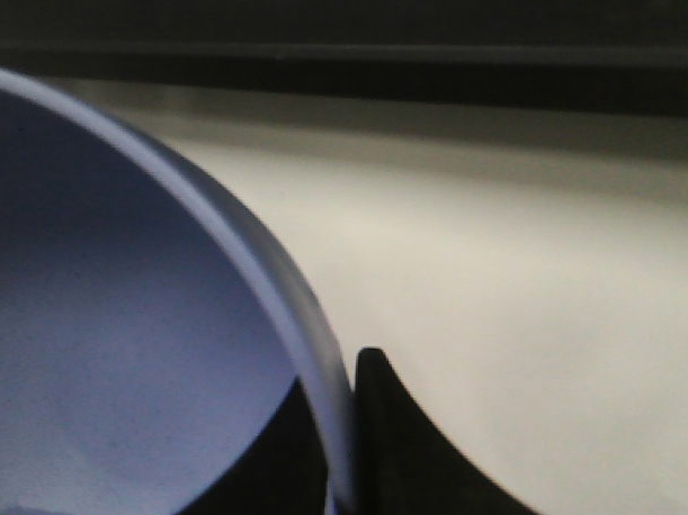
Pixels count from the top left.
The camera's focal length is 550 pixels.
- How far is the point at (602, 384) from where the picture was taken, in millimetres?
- 321 mm
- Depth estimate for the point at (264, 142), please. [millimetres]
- 393 mm
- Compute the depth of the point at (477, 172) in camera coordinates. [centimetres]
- 32.4 cm
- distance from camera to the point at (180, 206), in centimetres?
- 14.3 cm
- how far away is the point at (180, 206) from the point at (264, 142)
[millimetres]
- 259 mm
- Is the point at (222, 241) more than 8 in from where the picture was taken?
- no
